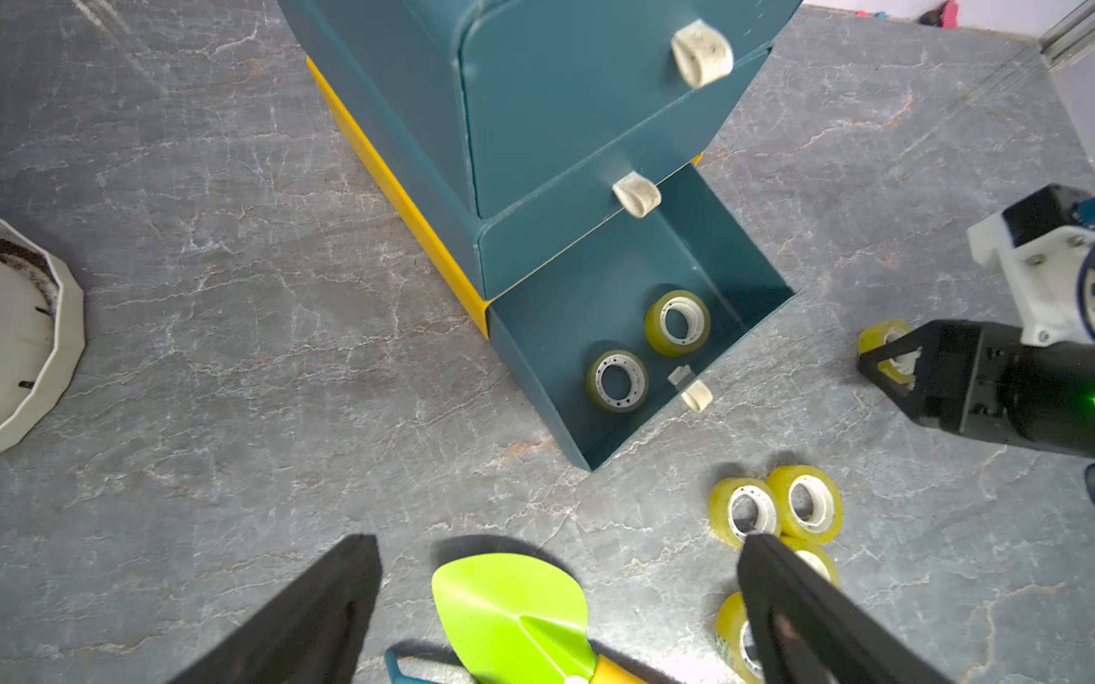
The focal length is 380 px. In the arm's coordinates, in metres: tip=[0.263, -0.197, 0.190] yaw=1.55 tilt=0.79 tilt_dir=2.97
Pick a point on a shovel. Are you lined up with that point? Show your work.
Shovel: pixel (511, 604)
Where the gripper would land if it went straight down: (512, 500)
Gap right in the image ≈ 0.000 m
Gap up in the image ≈ -0.056 m
Image right, in the arm's axes = (cos(yaw), sin(yaw)) = (cos(1.55), sin(1.55)) = (0.021, 1.000)
Image up, in the arm's axes = (-sin(yaw), cos(yaw)) = (-1.000, 0.021)
Move = gap right × image right + gap up × image up = 0.000 × (0.021, 1.000) + (-0.056) × (-1.000, 0.021) = (0.056, -0.001) m
New position = tip + move = (0.263, -0.197) + (0.056, -0.001) = (0.319, -0.198) m
Distance to move = √(0.056² + (-0.001)²) = 0.056 m
Lined up (within 0.02 m)? 0.056 ≥ 0.02, so no
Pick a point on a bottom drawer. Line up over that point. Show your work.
Bottom drawer: pixel (572, 312)
Where the gripper would land if it went straight down: (512, 500)
Gap right in the image ≈ 0.042 m
Gap up in the image ≈ 0.129 m
Image right, in the arm's axes = (cos(yaw), sin(yaw)) = (cos(1.55), sin(1.55)) = (0.021, 1.000)
Image up, in the arm's axes = (-sin(yaw), cos(yaw)) = (-1.000, 0.021)
Move = gap right × image right + gap up × image up = 0.042 × (0.021, 1.000) + 0.129 × (-1.000, 0.021) = (-0.128, 0.045) m
New position = tip + move = (0.263, -0.197) + (-0.128, 0.045) = (0.135, -0.152) m
Distance to move = √((-0.128)² + 0.045²) = 0.136 m
Lined up to begin with (within 0.02 m)? 0.136 ≥ 0.02, so no
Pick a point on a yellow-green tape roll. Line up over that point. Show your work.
Yellow-green tape roll: pixel (682, 302)
Where the gripper would land if it went straight down: (512, 500)
Gap right in the image ≈ 0.126 m
Gap up in the image ≈ 0.135 m
Image right, in the arm's axes = (cos(yaw), sin(yaw)) = (cos(1.55), sin(1.55)) = (0.021, 1.000)
Image up, in the arm's axes = (-sin(yaw), cos(yaw)) = (-1.000, 0.021)
Move = gap right × image right + gap up × image up = 0.126 × (0.021, 1.000) + 0.135 × (-1.000, 0.021) = (-0.132, 0.129) m
New position = tip + move = (0.263, -0.197) + (-0.132, 0.129) = (0.131, -0.068) m
Distance to move = √((-0.132)² + 0.129²) = 0.185 m
Lined up to begin with (within 0.02 m)? 0.185 ≥ 0.02, so no
